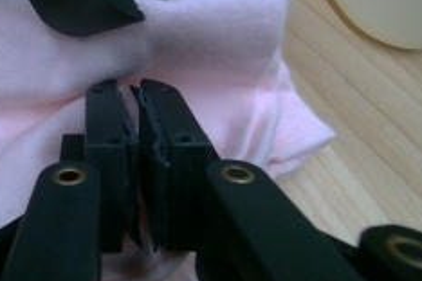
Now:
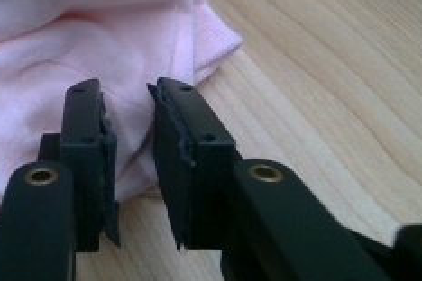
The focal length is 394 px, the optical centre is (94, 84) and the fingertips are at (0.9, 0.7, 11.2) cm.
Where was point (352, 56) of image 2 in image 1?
out of view
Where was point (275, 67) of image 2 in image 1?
[356, 159]
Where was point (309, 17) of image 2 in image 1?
[390, 103]
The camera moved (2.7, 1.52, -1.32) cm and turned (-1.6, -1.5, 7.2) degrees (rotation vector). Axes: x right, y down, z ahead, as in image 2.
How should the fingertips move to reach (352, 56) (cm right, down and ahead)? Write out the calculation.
Same point in image 1: out of view, so can't triangulate
Estimated depth ≈ 14.2 cm
Right of the camera = (x - centre x) · depth / focal length = (352 - 94) · 14.2 / 394 = 9.3 cm
Down from the camera = (y - centre y) · depth / focal length = (56 - 84) · 14.2 / 394 = -1.0 cm
From the fingertips = (right, down, depth) - fingertips = (9.3, -1.0, 14.2) - (0.9, 0.7, 11.2) = (8.4, -1.7, 3.0) cm
Would closing now pinch that exact spot? no
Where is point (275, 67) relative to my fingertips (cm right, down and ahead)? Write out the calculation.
Same point in image 1: (356, 159)
Lens distortion: small
Without the rotation = (356, 159) rotated by (1.6, 1.5, -7.2) degrees = (377, 114)
Disparity in x = 377 - 275 = 102 px
Pixels from centre = 377 - 94 = 283 px
Depth = (focal length · move right - pixels from centre · move ahead) / disparity = (394 · 2.7 - 283 · (-1.32)) / 102 = (1063.8 - (-373.56)) / 102 = 1437.36 / 102 = 14.1 cm
Right of the camera = (x - centre x) · depth / focal length = (275 - 94) · 14.1 / 394 = 6.5 cm
Down from the camera = (y - centre y) · depth / focal length = (67 - 84) · 14.1 / 394 = -0.6 cm
From the fingertips = (right, down, depth) - fingertips = (6.5, -0.6, 14.1) - (0.9, 0.7, 11.2) = (5.6, -1.3, 2.9) cm
Would closing now pinch that exact spot? no
